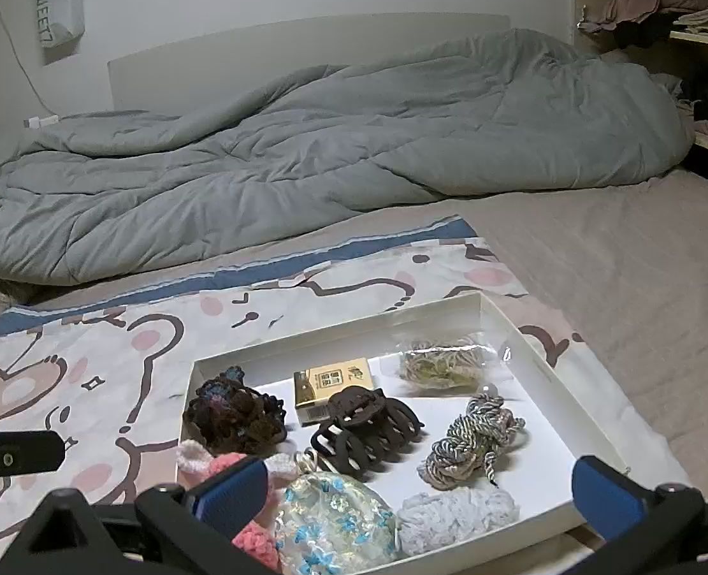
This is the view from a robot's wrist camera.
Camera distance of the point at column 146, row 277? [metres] The depth is 0.803 metres.
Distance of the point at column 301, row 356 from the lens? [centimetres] 48.6 centimetres or so.
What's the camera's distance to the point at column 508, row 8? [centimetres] I'd say 122.2 centimetres.
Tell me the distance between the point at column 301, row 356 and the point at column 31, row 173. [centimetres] They're about 86.2 centimetres apart.
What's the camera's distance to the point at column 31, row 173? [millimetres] Depth: 877 millimetres.
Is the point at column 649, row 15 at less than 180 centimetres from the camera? Yep
